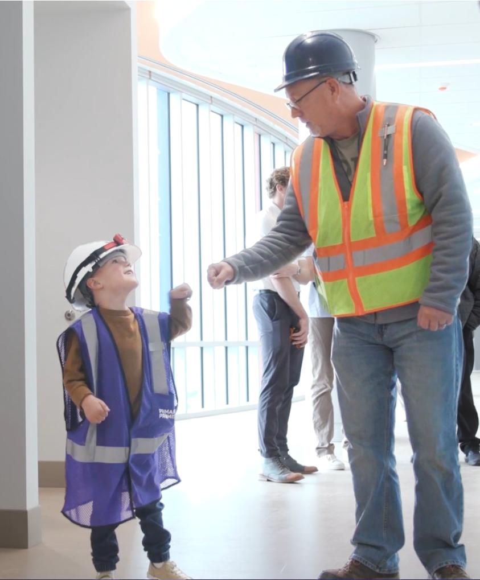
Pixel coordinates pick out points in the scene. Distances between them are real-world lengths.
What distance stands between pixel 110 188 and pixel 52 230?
42 cm

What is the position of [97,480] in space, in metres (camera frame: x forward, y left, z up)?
(2.39, 0.41, -0.55)

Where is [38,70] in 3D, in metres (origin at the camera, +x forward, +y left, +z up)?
(4.49, 1.10, 1.19)

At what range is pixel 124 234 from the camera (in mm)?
4242

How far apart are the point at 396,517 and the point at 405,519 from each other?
1098 mm

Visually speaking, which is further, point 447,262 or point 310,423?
point 310,423

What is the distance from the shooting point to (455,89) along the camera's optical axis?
26.7ft

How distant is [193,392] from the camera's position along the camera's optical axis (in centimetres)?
1047

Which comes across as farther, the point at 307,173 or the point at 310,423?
the point at 310,423

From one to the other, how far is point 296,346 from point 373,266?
2.18m

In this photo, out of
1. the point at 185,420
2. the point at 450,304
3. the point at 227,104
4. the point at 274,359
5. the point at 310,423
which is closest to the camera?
the point at 450,304

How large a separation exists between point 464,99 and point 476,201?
8920 mm

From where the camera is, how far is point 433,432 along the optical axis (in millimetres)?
2197

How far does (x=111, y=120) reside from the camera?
4.34 m

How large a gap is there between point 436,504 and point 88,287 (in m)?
1.19

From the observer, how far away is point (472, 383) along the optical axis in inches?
586

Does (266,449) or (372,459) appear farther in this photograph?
(266,449)

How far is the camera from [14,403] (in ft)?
10.3

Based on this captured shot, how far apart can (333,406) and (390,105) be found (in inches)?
152

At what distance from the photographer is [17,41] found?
127 inches

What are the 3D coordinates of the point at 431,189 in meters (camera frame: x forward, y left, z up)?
(2.17, -0.50, 0.26)

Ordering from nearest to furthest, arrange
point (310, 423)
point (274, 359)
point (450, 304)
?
point (450, 304)
point (274, 359)
point (310, 423)

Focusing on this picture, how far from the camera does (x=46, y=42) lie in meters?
4.49
